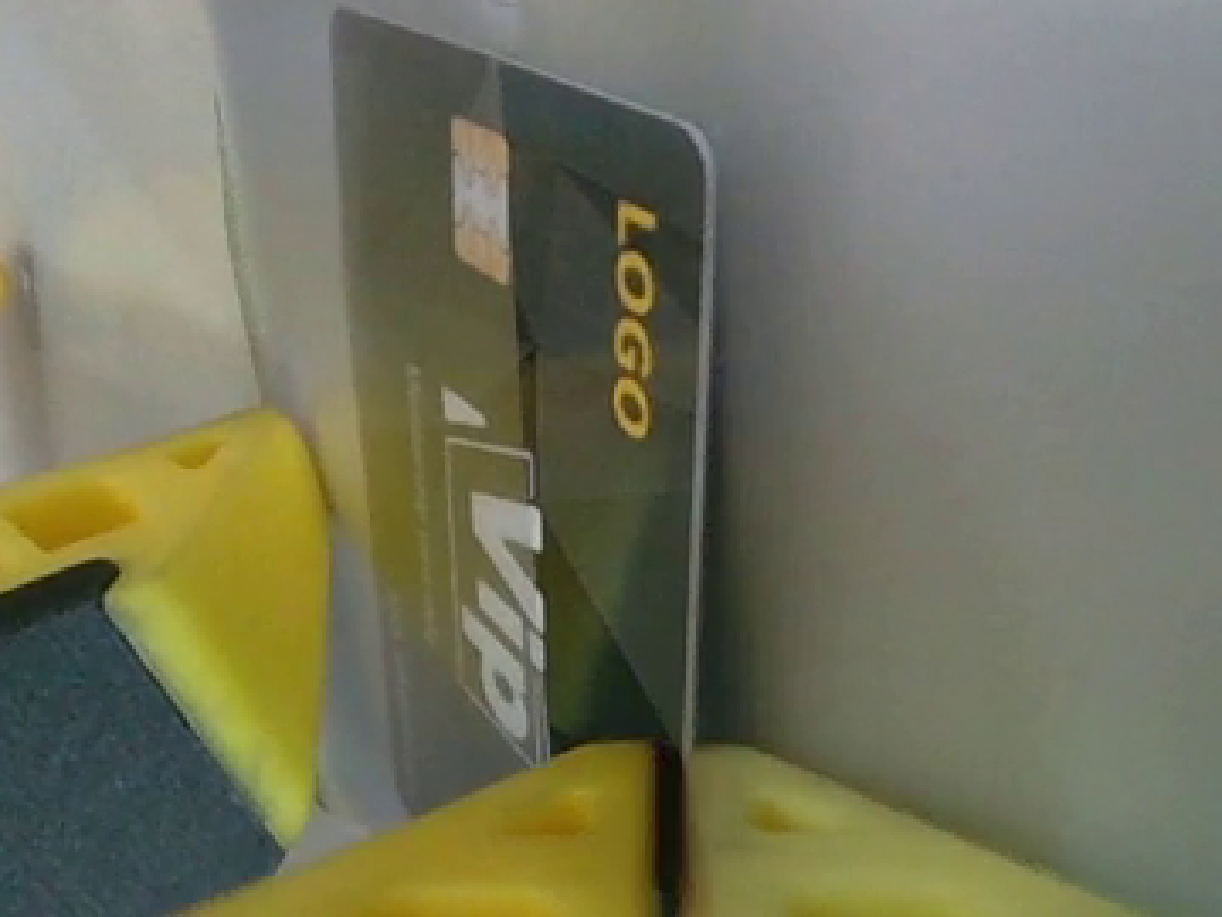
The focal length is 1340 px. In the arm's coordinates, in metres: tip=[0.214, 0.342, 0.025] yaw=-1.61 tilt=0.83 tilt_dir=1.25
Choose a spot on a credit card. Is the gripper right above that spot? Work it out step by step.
Credit card: pixel (527, 215)
Spot straight below the gripper: (788, 743)
Error right in the picture ≈ -0.022 m
Error up in the picture ≈ 0.039 m
Picture right, in the arm's axes = (cos(yaw), sin(yaw)) = (cos(-1.61), sin(-1.61)) = (-0.039, -0.999)
Picture up, in the arm's axes = (-sin(yaw), cos(yaw)) = (0.999, -0.039)
Move = error right × picture right + error up × picture up = -0.022 × (-0.039, -0.999) + 0.039 × (0.999, -0.039) = (0.040, 0.020) m
Goal = tip + move = (0.214, 0.342) + (0.040, 0.020) = (0.254, 0.362) m
Distance to move = √(0.040² + 0.020²) = 0.045 m
Lined up (within 0.02 m)? 0.045 ≥ 0.02, so no
